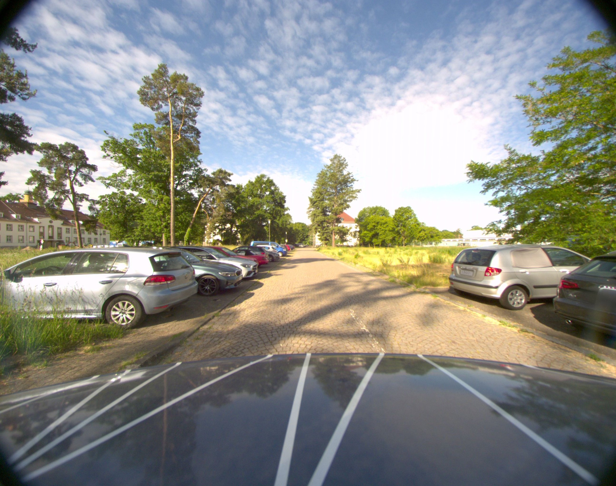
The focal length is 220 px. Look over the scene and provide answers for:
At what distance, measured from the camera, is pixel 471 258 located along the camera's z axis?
242 inches

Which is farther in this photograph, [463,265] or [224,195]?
[224,195]

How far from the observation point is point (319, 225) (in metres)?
70.8

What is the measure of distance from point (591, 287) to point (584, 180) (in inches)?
314

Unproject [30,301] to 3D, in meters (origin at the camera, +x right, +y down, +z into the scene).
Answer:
(-3.95, 0.80, 3.06)

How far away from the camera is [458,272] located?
19.6ft

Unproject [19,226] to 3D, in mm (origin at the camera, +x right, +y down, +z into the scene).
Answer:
(-97825, -6176, 72930)

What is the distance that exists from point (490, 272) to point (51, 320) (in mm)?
8081

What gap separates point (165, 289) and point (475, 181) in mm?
11342

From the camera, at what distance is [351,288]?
25.6 feet

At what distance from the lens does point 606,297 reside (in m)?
2.99

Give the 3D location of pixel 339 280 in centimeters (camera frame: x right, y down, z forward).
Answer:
(135, 156, 958)

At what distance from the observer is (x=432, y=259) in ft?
52.0

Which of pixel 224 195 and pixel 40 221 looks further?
pixel 40 221

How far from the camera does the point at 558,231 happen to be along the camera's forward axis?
26.5 ft

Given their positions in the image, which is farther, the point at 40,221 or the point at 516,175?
the point at 40,221

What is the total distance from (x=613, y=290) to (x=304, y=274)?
9.70 meters

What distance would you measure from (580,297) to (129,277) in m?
7.47

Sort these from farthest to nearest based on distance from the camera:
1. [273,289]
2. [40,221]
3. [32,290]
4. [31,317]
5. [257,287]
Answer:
1. [40,221]
2. [257,287]
3. [273,289]
4. [32,290]
5. [31,317]

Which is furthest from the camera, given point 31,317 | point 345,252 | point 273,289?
point 345,252

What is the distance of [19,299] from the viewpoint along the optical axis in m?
3.66

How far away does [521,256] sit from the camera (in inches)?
199

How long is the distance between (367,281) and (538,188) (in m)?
7.17
